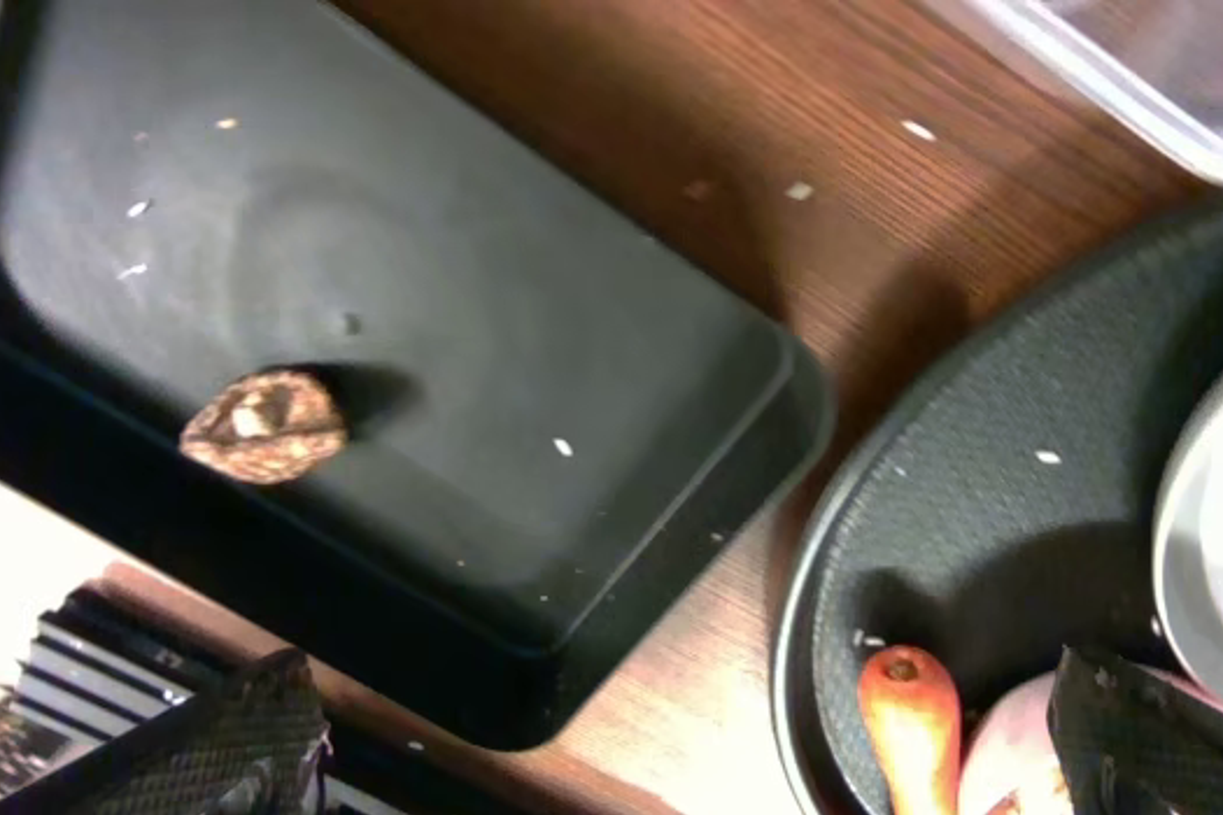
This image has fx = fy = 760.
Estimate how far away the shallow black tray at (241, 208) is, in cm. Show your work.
Physical size ≈ 17.5 cm
Opposite edges: (182, 580), (455, 101)
Size in pixels = √((455 − 182)² + (580 − 101)²) = 551 px
Distance from the camera = focal length × physical size ÷ size in pixels = 760 × 17.5 ÷ 551 = 24.1 cm
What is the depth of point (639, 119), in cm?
21.3
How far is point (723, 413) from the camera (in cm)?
24.5
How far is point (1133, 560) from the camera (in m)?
0.255
